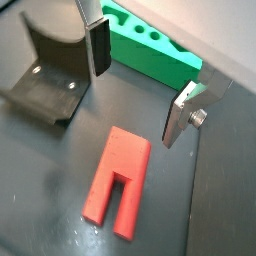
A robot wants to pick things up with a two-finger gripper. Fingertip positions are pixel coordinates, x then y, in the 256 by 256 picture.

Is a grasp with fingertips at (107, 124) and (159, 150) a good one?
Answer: No

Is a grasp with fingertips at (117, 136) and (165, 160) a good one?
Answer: No

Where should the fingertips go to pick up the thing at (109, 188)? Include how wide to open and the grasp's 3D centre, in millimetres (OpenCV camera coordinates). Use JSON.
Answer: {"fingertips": [[92, 168], [150, 194]], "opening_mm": 84, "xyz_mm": [-6, 56, 217]}

